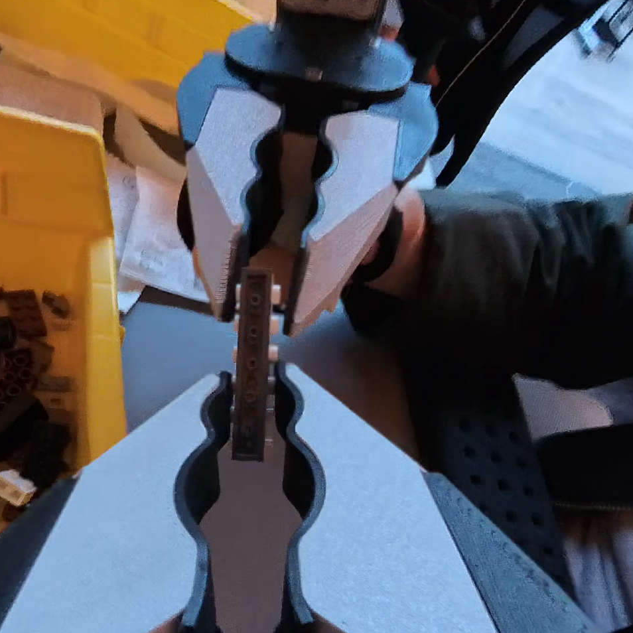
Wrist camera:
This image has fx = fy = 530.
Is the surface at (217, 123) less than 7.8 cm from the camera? no
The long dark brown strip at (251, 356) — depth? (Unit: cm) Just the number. 13.4
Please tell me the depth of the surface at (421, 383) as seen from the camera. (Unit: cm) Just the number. 39.7
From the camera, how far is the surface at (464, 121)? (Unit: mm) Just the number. 1278
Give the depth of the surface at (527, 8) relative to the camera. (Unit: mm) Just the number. 1156
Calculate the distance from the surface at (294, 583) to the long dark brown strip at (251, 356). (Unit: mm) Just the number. 72
